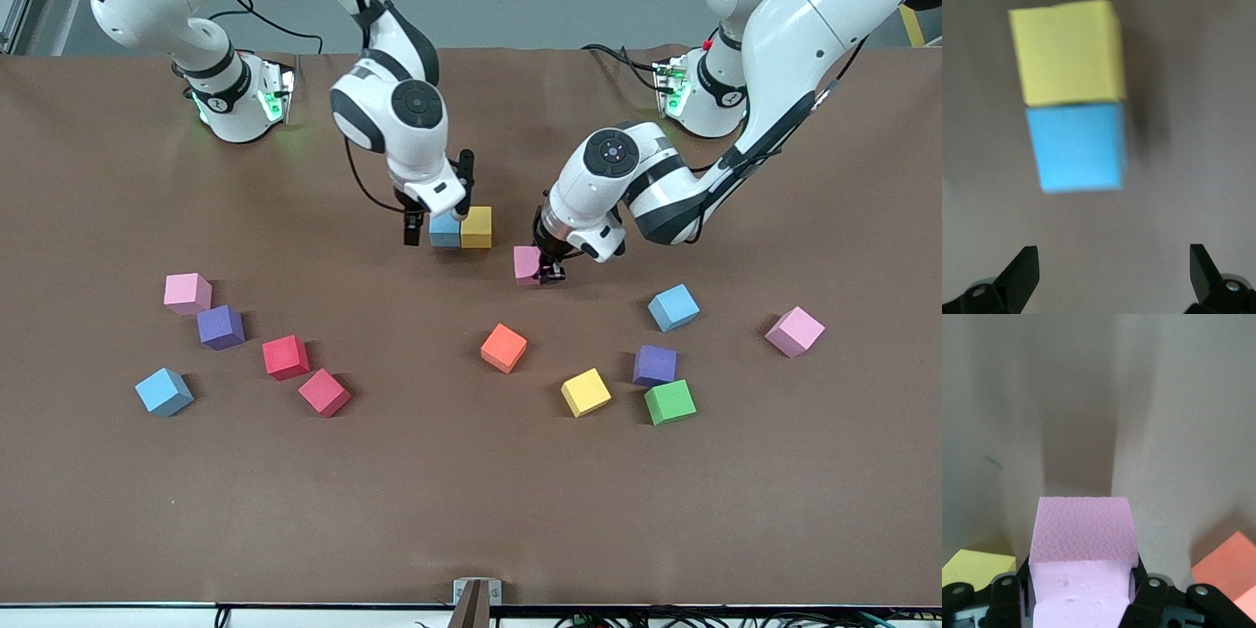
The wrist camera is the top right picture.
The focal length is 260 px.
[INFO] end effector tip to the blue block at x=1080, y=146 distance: 71 millimeters
